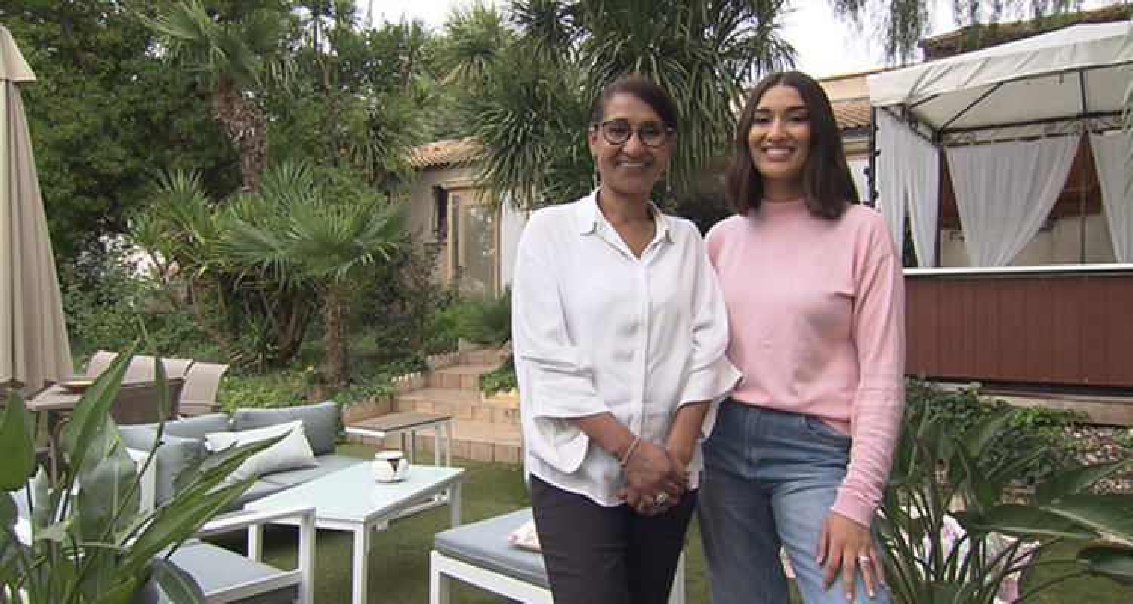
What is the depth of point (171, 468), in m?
3.74
